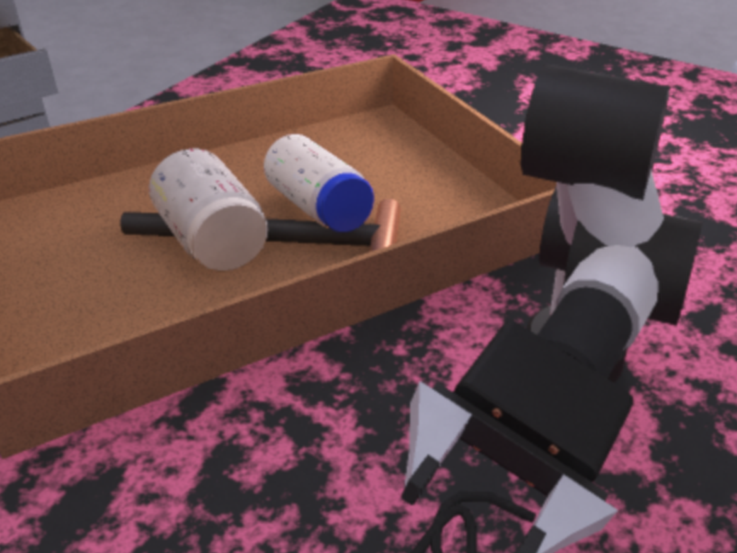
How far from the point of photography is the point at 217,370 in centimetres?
76.6

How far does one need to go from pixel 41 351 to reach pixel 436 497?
394mm

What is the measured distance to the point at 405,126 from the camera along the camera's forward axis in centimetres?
114.5

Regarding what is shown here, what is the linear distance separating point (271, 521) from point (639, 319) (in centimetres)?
32.6

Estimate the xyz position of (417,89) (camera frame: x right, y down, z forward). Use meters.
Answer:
(0.067, -0.254, 1.123)

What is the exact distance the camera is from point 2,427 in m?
0.688

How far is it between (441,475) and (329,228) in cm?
33.5

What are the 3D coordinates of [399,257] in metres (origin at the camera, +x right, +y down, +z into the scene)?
(0.030, -0.018, 0.805)

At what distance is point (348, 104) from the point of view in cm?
116.2

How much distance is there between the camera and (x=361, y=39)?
139.7 centimetres

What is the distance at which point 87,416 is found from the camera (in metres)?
0.723

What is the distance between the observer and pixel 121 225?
930 mm

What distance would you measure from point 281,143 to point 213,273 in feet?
0.553

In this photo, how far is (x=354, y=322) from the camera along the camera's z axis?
822mm

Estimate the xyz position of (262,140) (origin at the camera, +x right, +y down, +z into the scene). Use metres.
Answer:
(-0.137, -0.179, 1.116)

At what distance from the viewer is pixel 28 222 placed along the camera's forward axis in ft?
3.183

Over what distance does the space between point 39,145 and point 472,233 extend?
0.509 metres
